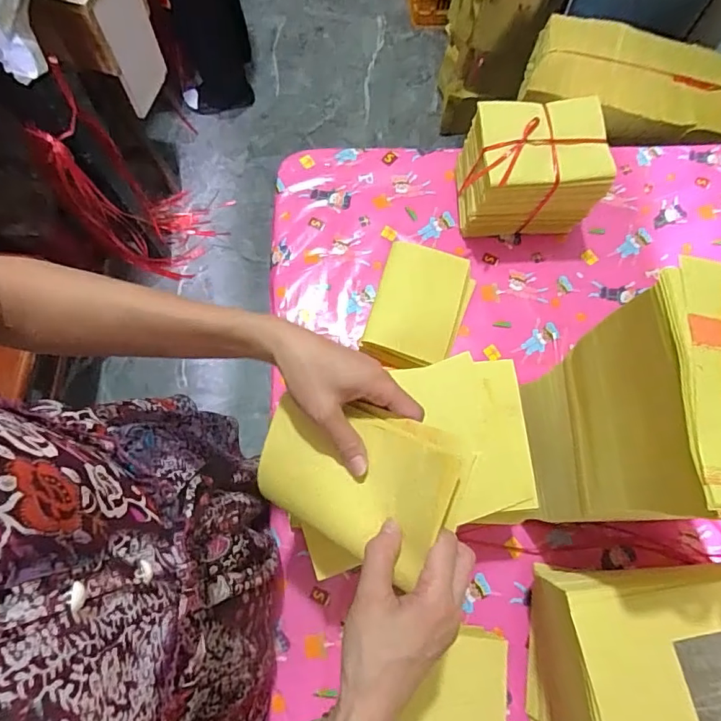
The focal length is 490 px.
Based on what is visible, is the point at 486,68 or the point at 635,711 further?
the point at 486,68

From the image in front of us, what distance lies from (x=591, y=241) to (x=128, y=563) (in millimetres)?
706

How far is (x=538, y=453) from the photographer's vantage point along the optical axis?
568 mm

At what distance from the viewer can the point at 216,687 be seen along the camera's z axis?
0.397 m

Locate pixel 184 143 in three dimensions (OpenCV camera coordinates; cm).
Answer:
(-57.6, -71.0, 161.2)

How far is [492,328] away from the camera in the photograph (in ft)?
2.254

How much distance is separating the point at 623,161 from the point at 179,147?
1.371 meters

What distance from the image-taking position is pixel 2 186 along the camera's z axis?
4.693 feet

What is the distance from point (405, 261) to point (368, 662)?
487mm

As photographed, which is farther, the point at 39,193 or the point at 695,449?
the point at 39,193

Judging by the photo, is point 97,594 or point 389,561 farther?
point 389,561

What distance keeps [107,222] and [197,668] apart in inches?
46.95

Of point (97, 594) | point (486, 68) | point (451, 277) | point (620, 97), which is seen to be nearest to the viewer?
point (97, 594)

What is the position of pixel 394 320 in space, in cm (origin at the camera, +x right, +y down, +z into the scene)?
(4.6, -5.4, 66.5)

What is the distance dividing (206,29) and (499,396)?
188.8 centimetres

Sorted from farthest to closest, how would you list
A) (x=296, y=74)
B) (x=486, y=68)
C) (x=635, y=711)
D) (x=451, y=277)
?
(x=296, y=74) > (x=486, y=68) > (x=451, y=277) > (x=635, y=711)

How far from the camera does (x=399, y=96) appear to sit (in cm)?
166.5

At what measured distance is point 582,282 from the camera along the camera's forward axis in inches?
27.60

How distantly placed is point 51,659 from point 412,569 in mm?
217

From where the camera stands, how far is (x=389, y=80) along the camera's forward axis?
1.653 metres

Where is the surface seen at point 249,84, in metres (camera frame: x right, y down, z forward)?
(-0.381, -0.947, 1.686)

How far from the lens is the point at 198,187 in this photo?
5.167ft

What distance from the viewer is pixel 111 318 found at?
36.6cm
